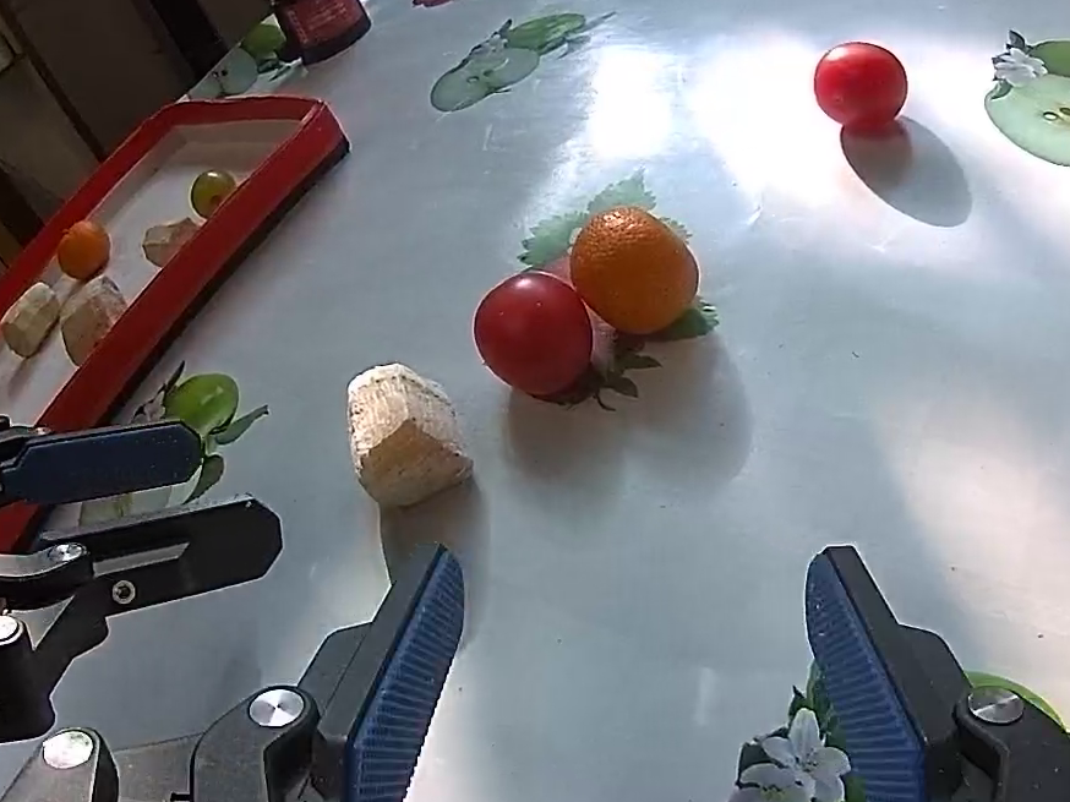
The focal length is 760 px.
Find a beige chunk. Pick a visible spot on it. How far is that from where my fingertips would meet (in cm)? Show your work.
Where the fingertips would meet: at (636, 573), depth: about 12.9 cm
Beige chunk: at (403, 426), depth: about 18.0 cm
Forward = object depth - fingertip depth = 18.0 - 12.9 = 5.1 cm
Right of the fingertips: about -5.7 cm
Down from the fingertips: about -2.1 cm
Total distance = sqrt(forward^2 + right^2 + down^2) = sqrt(5.1^2 + (-5.7)^2 + (-2.1)^2) = 7.9 cm
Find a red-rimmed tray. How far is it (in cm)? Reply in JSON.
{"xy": [145, 183], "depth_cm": 41.9}
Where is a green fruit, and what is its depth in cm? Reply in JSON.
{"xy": [1063, 121], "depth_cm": 22.2}
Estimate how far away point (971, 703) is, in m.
0.07
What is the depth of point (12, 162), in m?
1.50
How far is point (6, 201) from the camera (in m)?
1.52
